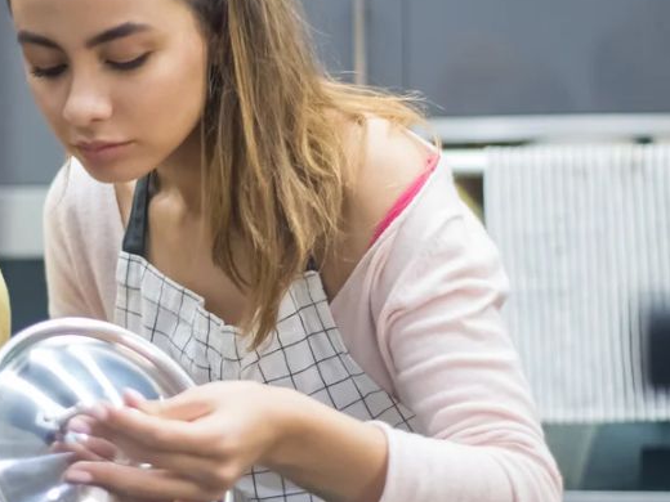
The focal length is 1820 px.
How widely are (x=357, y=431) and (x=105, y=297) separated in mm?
483

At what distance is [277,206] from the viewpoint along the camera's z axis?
1.45 meters

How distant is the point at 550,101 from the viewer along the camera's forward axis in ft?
8.16

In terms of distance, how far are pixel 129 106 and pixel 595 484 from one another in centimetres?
130

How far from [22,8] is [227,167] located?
0.21 meters

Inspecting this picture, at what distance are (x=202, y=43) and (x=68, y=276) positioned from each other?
0.33 m

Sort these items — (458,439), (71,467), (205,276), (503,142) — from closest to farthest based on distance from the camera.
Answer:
(71,467), (458,439), (205,276), (503,142)

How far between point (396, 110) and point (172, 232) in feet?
0.73

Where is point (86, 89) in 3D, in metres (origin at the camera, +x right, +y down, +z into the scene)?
(-0.18, -0.12, 1.33)

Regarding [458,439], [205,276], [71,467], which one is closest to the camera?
[71,467]

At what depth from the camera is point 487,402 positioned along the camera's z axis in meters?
1.30

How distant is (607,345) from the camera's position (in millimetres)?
2425

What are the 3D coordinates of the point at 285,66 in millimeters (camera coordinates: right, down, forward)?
(-40, -148, 1459)

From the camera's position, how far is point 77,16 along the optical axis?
1334mm

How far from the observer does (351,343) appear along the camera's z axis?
147cm

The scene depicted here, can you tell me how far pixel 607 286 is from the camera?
2426 mm

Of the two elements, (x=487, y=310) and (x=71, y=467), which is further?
(x=487, y=310)

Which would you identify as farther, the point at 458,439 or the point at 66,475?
the point at 458,439

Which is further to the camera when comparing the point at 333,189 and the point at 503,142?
the point at 503,142

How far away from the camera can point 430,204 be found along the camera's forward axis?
1.42m

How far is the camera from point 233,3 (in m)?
1.43

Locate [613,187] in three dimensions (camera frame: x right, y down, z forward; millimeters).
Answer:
(367, -84, 2433)

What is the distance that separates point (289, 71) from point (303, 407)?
15.2 inches
